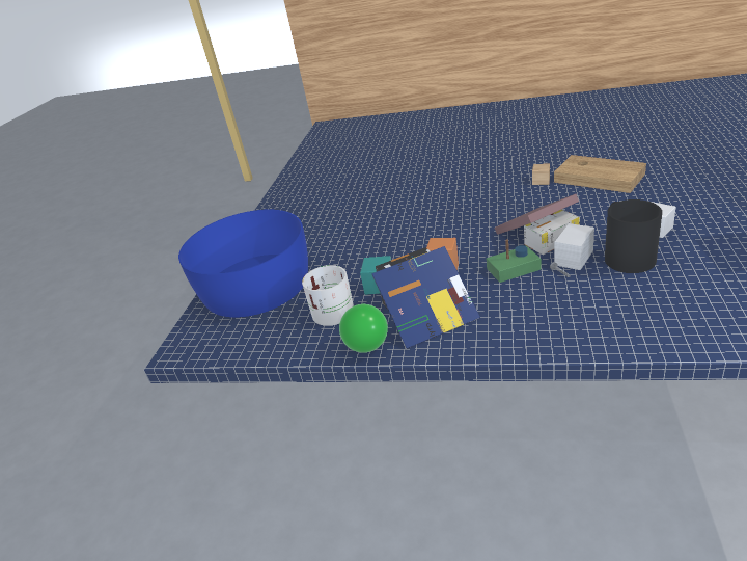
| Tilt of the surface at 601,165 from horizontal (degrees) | 0 |
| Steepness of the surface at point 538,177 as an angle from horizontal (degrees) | 90 |
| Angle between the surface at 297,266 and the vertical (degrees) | 6 |
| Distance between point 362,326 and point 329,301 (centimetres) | 10.0 |
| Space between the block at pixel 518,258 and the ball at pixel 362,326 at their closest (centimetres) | 20.0 |
